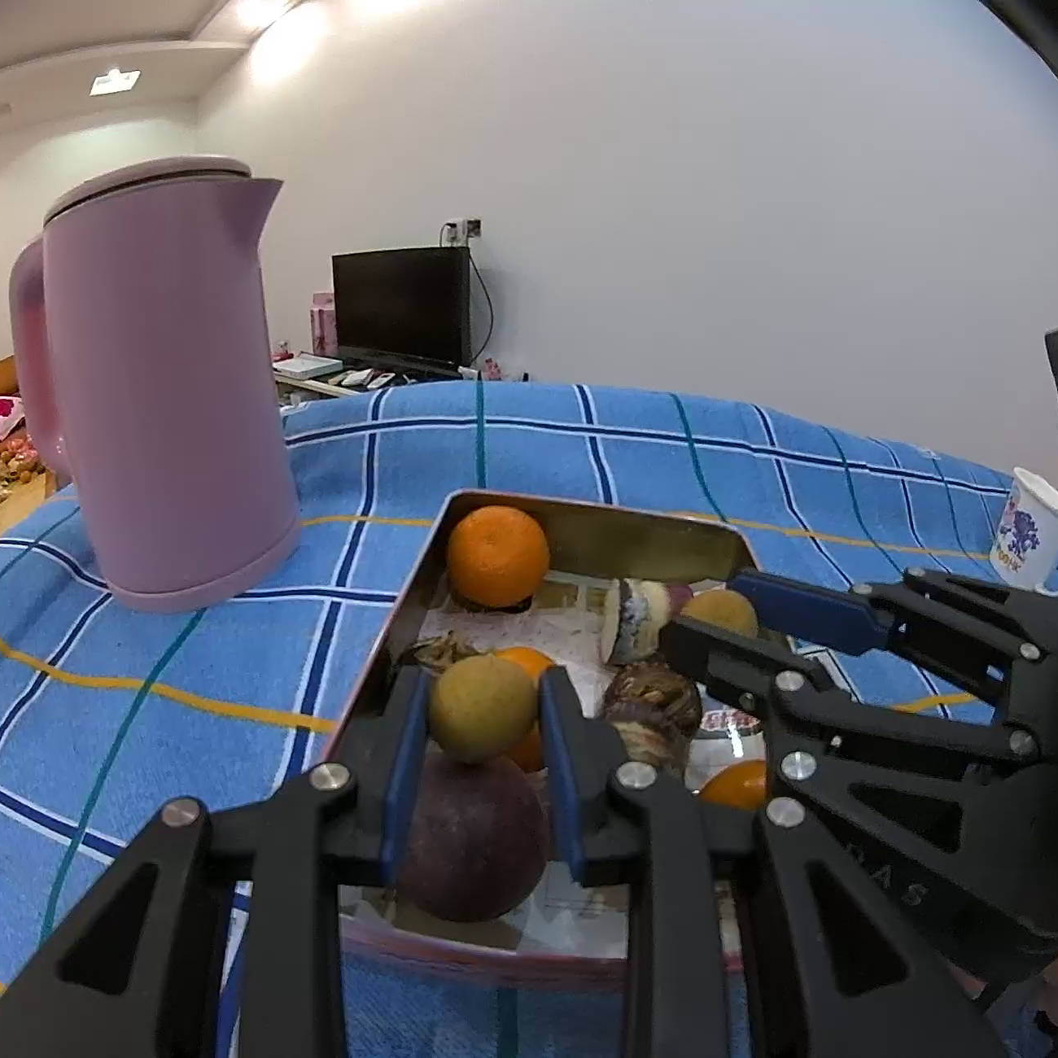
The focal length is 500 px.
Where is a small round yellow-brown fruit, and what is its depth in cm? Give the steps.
Location: (485, 699)
Edges: (436, 741), (526, 672)
Span in the image = sqrt((526 - 436)^2 + (741 - 672)^2) = 113 px
Real span ≈ 2.6 cm
Distance = focal length * real span / span in the image = 500 * 2.6 / 113 = 11.5 cm
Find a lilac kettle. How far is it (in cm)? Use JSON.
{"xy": [141, 347], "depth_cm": 16.8}
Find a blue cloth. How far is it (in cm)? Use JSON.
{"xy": [146, 710], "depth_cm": 16.8}
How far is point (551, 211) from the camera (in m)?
1.318
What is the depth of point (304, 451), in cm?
34.6
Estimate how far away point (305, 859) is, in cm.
5.7
